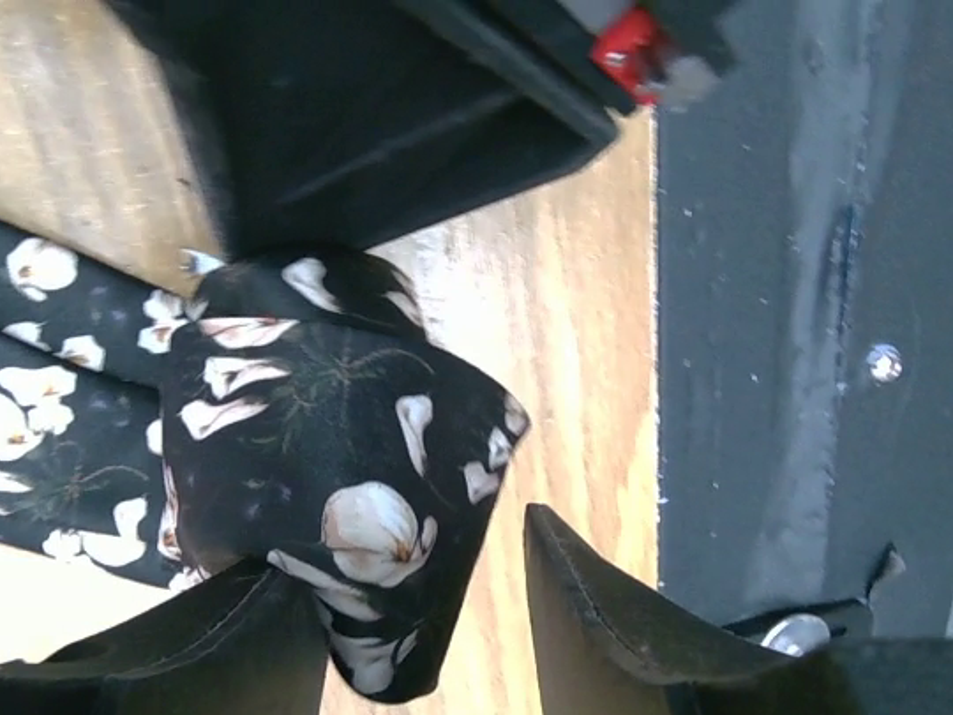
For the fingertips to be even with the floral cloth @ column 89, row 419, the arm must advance 13 millimetres.
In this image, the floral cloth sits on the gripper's left.
